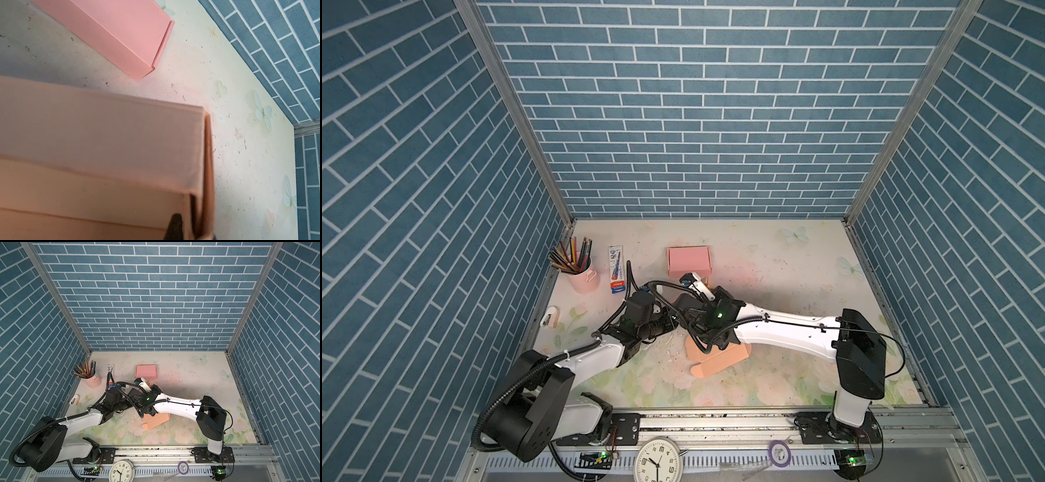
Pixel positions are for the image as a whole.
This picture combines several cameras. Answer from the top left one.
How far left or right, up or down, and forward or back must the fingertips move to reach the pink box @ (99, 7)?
9.8 centimeters left, 8.5 centimeters up and 19.5 centimeters forward in the hand's frame.

